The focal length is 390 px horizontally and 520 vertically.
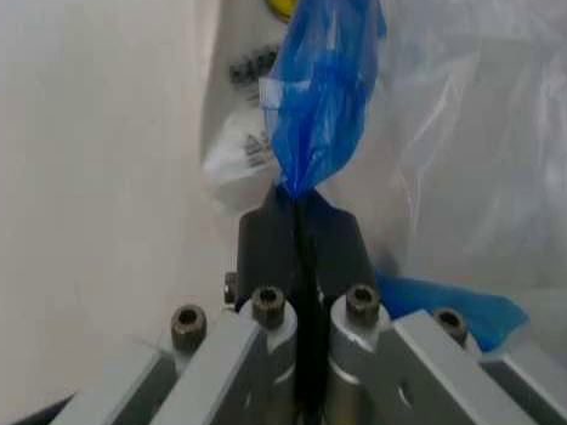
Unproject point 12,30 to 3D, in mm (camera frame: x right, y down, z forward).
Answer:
(-262, -132, 358)

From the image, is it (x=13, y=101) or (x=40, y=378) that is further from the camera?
(x=40, y=378)

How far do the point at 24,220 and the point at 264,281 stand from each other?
43.0cm

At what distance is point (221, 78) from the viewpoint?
0.418m

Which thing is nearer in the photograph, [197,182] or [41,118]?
[41,118]

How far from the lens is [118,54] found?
1.309 feet

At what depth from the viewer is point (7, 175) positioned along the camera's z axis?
0.398 metres

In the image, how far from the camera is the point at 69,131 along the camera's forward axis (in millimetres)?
407

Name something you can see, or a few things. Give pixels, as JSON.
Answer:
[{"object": "garbage bag", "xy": [327, 100]}]

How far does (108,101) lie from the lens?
0.411 meters

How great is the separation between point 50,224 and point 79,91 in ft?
0.400

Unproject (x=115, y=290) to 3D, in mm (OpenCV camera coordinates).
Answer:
(-213, 75, 488)

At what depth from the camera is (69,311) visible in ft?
1.558

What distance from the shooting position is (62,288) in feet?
1.514

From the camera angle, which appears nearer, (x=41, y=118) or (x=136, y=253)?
(x=41, y=118)

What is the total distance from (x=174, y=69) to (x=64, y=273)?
0.226 meters

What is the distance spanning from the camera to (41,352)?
0.479m

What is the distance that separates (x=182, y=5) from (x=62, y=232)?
0.779 ft
